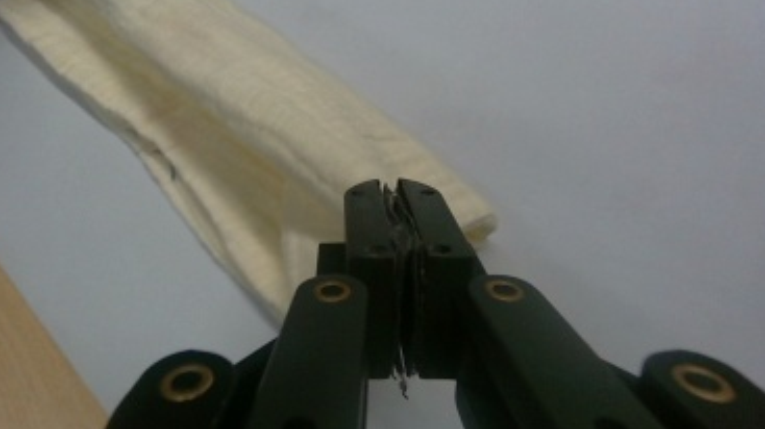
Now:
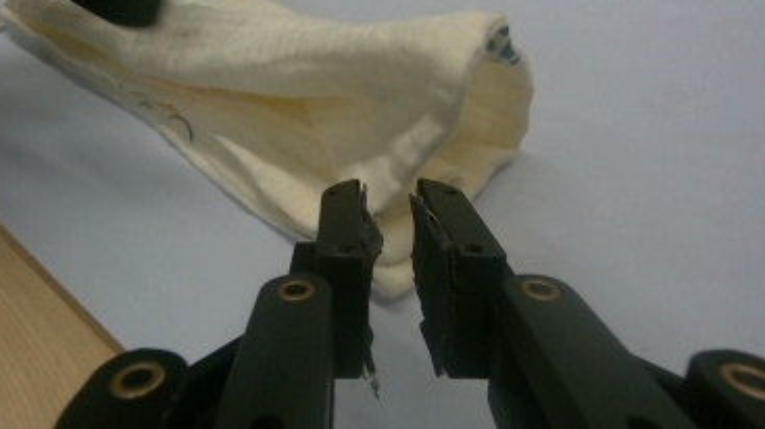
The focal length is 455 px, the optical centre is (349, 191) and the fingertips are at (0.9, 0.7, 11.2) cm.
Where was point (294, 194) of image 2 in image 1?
[258, 262]
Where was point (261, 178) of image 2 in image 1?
[229, 239]
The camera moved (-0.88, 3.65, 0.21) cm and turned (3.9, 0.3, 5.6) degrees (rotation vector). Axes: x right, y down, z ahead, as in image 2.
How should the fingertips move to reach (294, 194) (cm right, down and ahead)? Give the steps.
In image 1: (258, 262)
Lens distortion: small
With the camera's turn undone = (258, 262) rotated by (-3.9, -0.3, -5.6) degrees = (263, 303)
Shift in y = 303 − 194 = 109 px
Pixels from centre = 303 − 191 = 112 px
Depth = (focal length × move down − pixels from centre × move ahead) ÷ shift = (455 × 3.65 − 112 × 0.21) ÷ 109 = (1660.75 − 23.52) ÷ 109 = 1637.23 ÷ 109 = 15.0 cm
Right of the camera = (x − centre x) × depth ÷ focal length = (294 − 349) × 15.0 ÷ 455 = -1.8 cm
Down from the camera = (y − centre y) × depth ÷ focal length = (194 − 191) × 15.0 ÷ 455 = 0.1 cm
Offset = (right, down, depth) − fingertips = (-1.8, 0.1, 15.0) − (0.9, 0.7, 11.2) = (-2.7, -0.6, 3.8) cm
Would the fingertips close on that exact spot? no
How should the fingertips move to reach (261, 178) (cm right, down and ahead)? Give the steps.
In image 1: (229, 239)
Lens distortion: small
With the camera's turn undone = (229, 239) rotated by (-3.9, -0.3, -5.6) degrees = (232, 282)
Shift in y = 282 − 178 = 104 px
Pixels from centre = 282 − 191 = 91 px
Depth = (focal length × move down − pixels from centre × move ahead) ÷ shift = (455 × 3.65 − 91 × 0.21) ÷ 104 = (1660.75 − 19.11) ÷ 104 = 1641.64 ÷ 104 = 15.8 cm
Right of the camera = (x − centre x) × depth ÷ focal length = (261 − 349) × 15.8 ÷ 455 = -3.1 cm
Down from the camera = (y − centre y) × depth ÷ focal length = (178 − 191) × 15.8 ÷ 455 = -0.5 cm
Offset = (right, down, depth) − fingertips = (-3.1, -0.5, 15.8) − (0.9, 0.7, 11.2) = (-4.0, -1.2, 4.6) cm
Would the fingertips close on that exact spot? no
